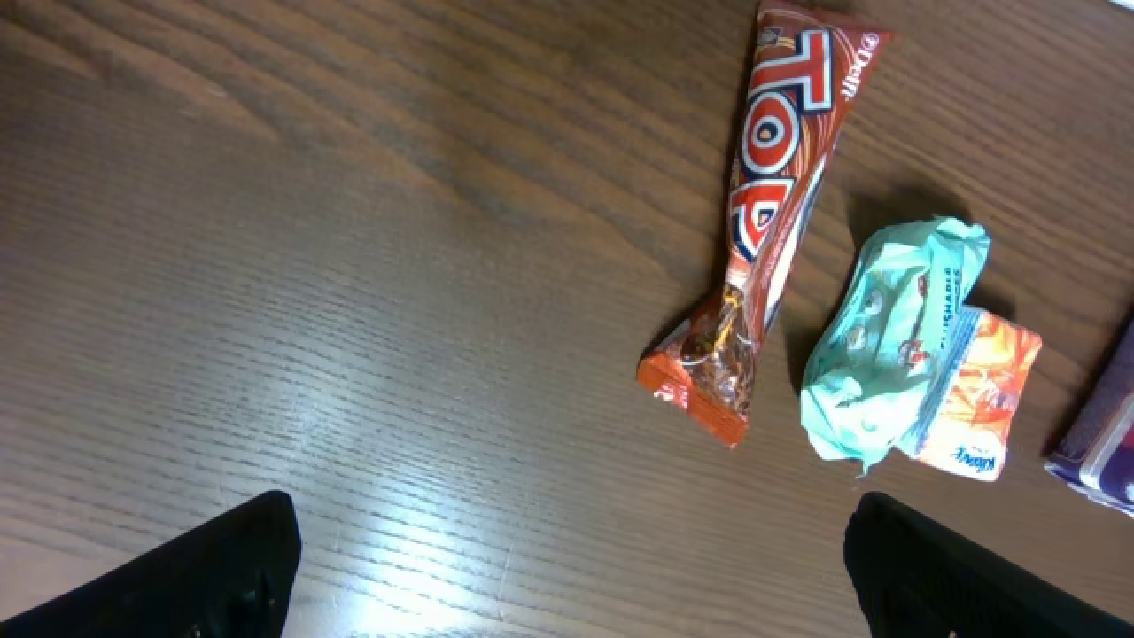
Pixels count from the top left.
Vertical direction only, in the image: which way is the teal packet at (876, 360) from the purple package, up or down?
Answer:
up
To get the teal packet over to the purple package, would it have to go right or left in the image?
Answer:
right
